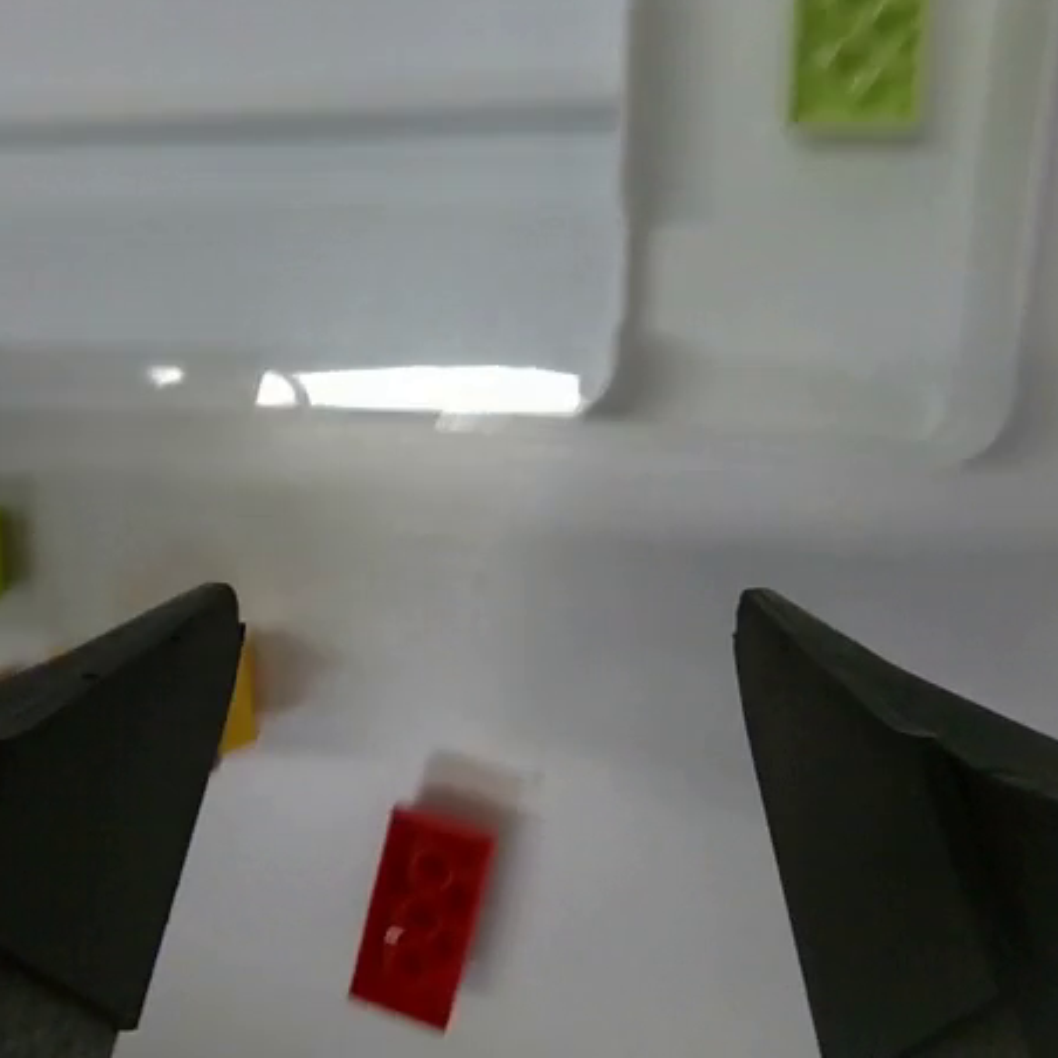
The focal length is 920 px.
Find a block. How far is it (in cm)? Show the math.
Pixel: (438, 857)
Edges: (371, 904), (473, 930)
Apparent size = √((473 − 371)² + (930 − 904)²) = 105 px
Physical size ≈ 3.1 cm
Depth = focal length × physical size ÷ apparent size = 920 × 3.1 ÷ 105 = 27.2 cm
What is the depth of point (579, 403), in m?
0.262
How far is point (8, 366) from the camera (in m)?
0.295
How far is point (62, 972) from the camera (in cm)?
9.4
